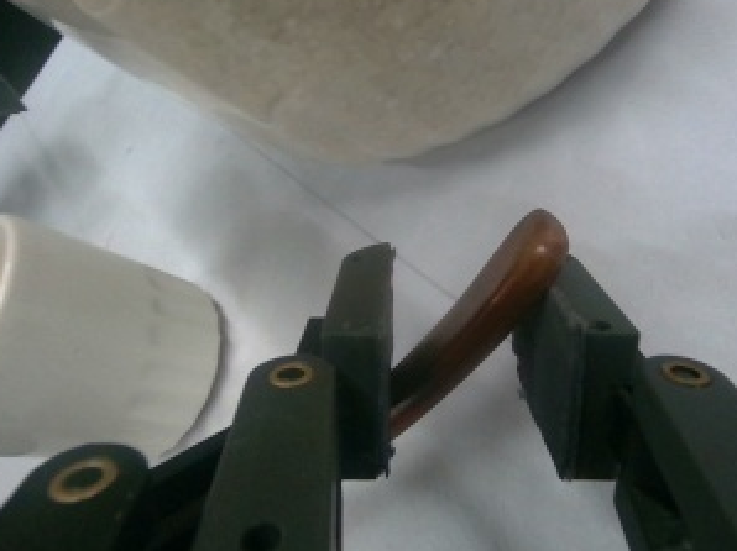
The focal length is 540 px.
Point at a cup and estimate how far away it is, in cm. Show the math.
Position in the image: (43, 334)
Endpoints: (26, 453), (102, 250)
Size in the image = sqrt((102 - 26)^2 + (453 - 250)^2) = 217 px
True size: about 5.8 cm
Depth = focal length * true size / size in the image = 540 * 5.8 / 217 = 14.4 cm
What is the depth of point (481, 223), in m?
0.139
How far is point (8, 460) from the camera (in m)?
0.247
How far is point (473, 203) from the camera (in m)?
0.143
